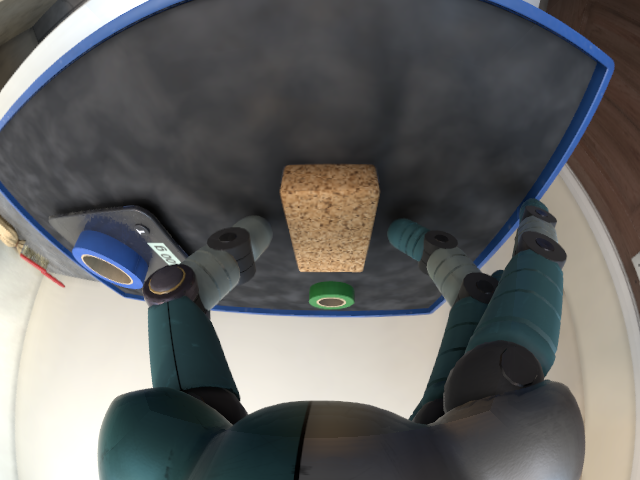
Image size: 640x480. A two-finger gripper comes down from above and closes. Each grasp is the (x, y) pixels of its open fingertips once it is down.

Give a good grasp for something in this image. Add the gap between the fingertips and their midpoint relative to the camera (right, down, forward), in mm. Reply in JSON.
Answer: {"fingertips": [[280, 218], [381, 217]], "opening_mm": 83, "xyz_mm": [9, -18, 204]}

